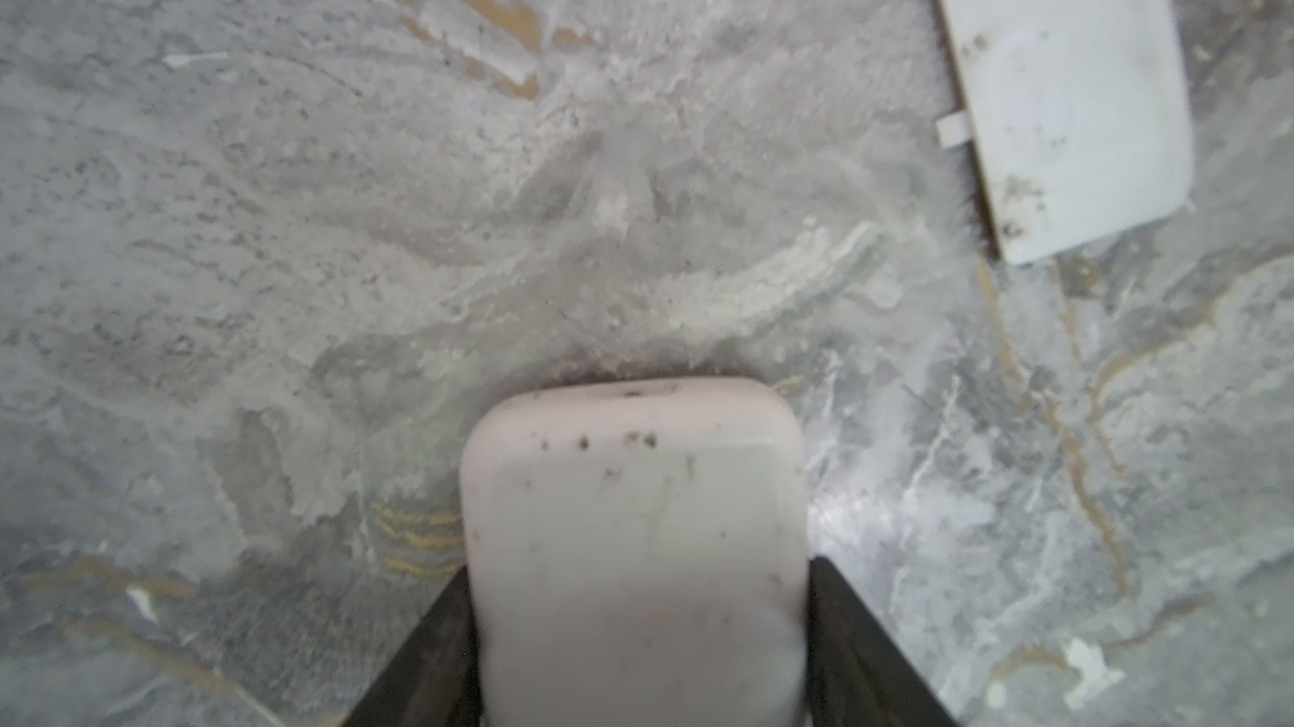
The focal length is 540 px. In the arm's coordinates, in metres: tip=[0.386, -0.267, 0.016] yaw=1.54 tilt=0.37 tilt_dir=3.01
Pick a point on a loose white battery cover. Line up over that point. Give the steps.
Loose white battery cover: pixel (1069, 75)
Where the gripper would land: (637, 597)
Offset right in the image ≈ 0.071 m
Offset up in the image ≈ 0.082 m
Image right, in the arm's axes = (cos(yaw), sin(yaw)) = (cos(1.54), sin(1.54)) = (0.031, 1.000)
Image up, in the arm's axes = (-sin(yaw), cos(yaw)) = (-1.000, 0.031)
Move = offset right × image right + offset up × image up = 0.071 × (0.031, 1.000) + 0.082 × (-1.000, 0.031) = (-0.080, 0.074) m
Goal = tip + move = (0.386, -0.267) + (-0.080, 0.074) = (0.306, -0.193) m
Distance to move = √((-0.080)² + 0.074²) = 0.109 m
Already lined up (within 0.02 m)? 0.109 ≥ 0.02, so no
